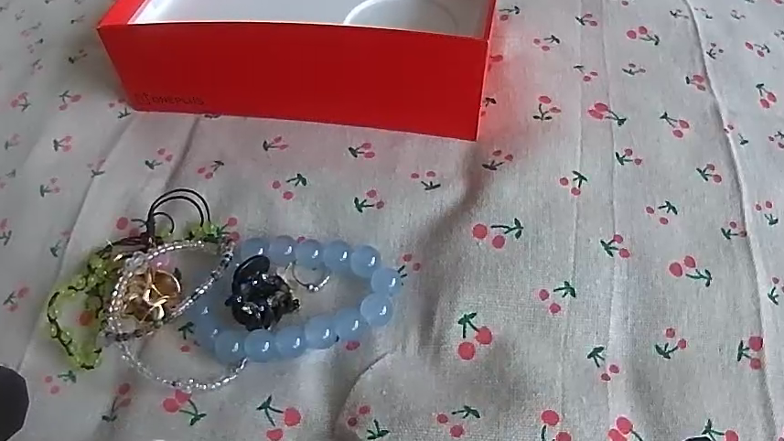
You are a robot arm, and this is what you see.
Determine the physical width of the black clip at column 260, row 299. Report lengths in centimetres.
The black clip at column 260, row 299: about 2.4 cm.
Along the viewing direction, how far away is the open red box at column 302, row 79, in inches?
It's 8.7 in away.
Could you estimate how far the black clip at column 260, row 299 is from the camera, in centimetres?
Roughly 19.6 cm.
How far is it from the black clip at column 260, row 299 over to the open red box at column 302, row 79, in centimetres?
roughly 9.5 cm
